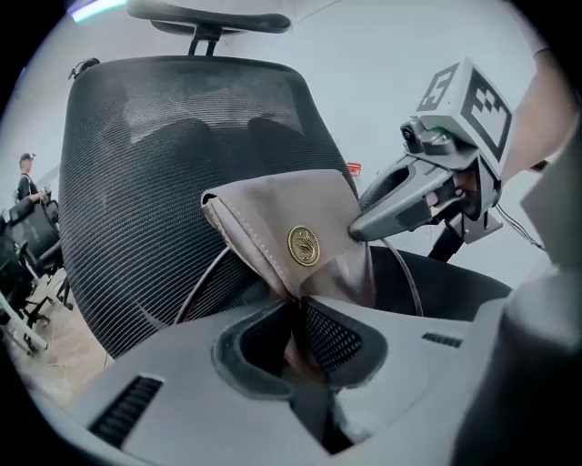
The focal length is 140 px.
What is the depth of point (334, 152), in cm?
25.7
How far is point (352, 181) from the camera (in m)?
0.27
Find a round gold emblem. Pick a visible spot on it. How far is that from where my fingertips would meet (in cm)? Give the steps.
Where the fingertips would meet: pixel (302, 294), depth ≈ 11.0 cm
Round gold emblem: pixel (304, 246), depth ≈ 11.2 cm
Ahead = object depth - fingertip depth = 11.2 - 11.0 = 0.2 cm
Right of the fingertips ≈ 0.2 cm
Down from the fingertips ≈ -4.1 cm
Straight-line distance = √(ahead² + right² + down²) = √(0.2² + 0.2² + (-4.1)²) = 4.1 cm
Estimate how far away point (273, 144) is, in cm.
18.4
